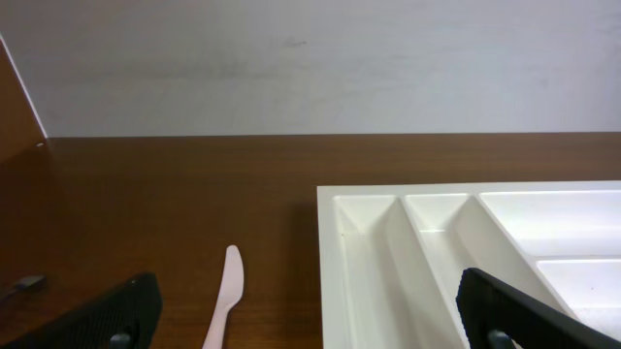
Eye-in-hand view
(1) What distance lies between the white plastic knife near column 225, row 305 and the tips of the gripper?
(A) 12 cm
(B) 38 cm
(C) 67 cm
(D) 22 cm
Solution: D
